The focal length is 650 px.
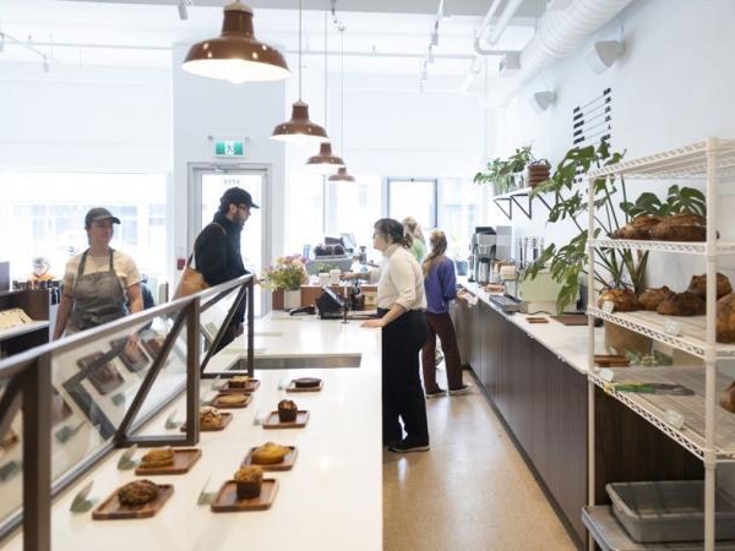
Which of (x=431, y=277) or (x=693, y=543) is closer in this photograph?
(x=693, y=543)

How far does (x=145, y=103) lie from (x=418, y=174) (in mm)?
3927

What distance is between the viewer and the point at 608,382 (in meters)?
2.61

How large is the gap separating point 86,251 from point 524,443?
2.98 metres

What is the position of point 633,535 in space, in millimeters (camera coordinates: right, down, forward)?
(1060, 1035, 2568)

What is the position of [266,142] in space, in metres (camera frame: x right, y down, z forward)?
(-1.20, -1.57, 7.63)

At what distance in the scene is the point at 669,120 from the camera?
11.5ft

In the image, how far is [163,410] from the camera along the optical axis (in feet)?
7.23

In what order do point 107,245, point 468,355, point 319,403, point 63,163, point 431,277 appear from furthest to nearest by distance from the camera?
point 63,163 > point 468,355 > point 431,277 > point 107,245 > point 319,403

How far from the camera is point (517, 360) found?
4385 millimetres

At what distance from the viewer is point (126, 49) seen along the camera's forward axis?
7.89m

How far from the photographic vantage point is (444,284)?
18.6 feet

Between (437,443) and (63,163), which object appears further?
(63,163)

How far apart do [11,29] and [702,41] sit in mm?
7203

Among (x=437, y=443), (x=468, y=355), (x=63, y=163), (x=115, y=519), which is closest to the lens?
(x=115, y=519)

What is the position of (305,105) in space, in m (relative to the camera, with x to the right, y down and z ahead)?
(-0.37, -1.02, 3.89)

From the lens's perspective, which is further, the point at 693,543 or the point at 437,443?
the point at 437,443

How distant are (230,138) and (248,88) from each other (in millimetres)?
627

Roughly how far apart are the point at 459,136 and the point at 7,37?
5768 mm

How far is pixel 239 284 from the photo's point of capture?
2.65 metres

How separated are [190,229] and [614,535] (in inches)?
243

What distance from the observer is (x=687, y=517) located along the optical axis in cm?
256

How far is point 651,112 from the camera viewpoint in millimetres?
3728
